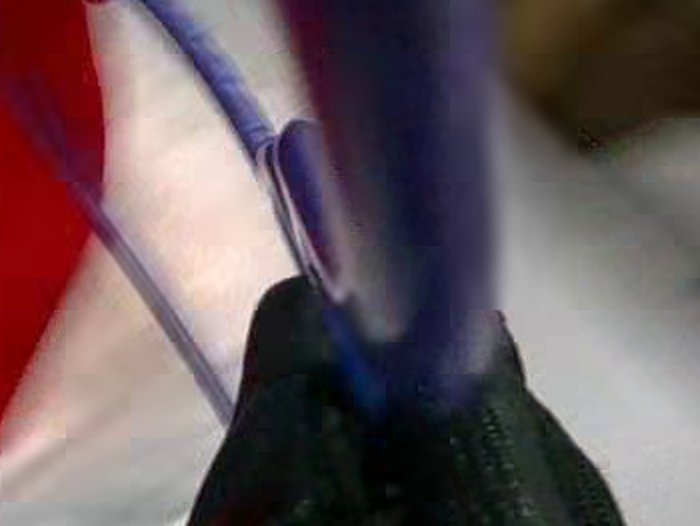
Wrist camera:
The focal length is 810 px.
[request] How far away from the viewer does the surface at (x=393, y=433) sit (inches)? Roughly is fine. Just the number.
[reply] 3
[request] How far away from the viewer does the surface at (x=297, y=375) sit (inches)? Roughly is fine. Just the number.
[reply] 3
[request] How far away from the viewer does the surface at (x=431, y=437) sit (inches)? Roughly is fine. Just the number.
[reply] 3
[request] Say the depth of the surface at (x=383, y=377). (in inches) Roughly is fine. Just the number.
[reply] 3
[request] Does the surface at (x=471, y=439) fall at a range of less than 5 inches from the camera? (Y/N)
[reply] Y
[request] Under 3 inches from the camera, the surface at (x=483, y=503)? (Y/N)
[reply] Y
